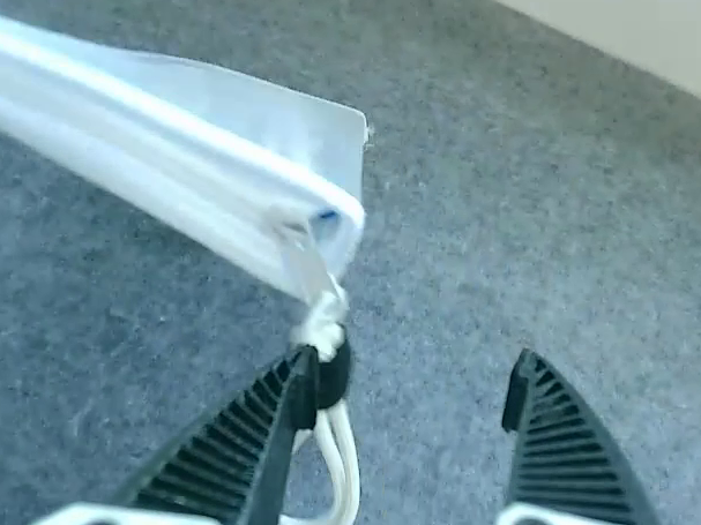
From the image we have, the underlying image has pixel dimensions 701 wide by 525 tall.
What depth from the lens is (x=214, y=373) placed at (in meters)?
0.233

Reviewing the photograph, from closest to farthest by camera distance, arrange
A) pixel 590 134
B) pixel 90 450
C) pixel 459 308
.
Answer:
1. pixel 90 450
2. pixel 459 308
3. pixel 590 134

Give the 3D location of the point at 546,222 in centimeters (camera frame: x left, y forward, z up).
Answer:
(-12.3, 32.4, 2.5)

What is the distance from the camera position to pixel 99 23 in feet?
1.034

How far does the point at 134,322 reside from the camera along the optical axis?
0.236m

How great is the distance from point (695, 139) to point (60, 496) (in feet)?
1.551

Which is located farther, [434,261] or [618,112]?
[618,112]

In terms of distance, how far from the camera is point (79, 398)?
0.216 metres

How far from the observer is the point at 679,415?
27.9 cm

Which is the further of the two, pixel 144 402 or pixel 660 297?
pixel 660 297

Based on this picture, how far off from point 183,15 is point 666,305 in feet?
1.155

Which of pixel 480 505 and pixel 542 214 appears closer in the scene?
pixel 480 505

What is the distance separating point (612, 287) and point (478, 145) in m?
0.122

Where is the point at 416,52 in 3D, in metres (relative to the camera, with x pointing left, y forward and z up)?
(-0.047, 0.372, 0.150)

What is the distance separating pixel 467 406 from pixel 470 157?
0.531ft

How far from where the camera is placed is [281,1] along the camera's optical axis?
0.364 m

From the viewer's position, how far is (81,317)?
231mm

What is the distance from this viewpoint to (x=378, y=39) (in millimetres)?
369

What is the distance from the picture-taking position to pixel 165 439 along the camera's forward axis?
0.709 feet

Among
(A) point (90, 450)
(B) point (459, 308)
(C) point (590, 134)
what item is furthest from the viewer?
(C) point (590, 134)

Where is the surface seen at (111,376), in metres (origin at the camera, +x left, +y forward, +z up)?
(0.101, 0.223, -0.048)

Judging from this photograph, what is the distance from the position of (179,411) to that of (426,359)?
118 millimetres

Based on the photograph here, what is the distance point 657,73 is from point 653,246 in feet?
0.682
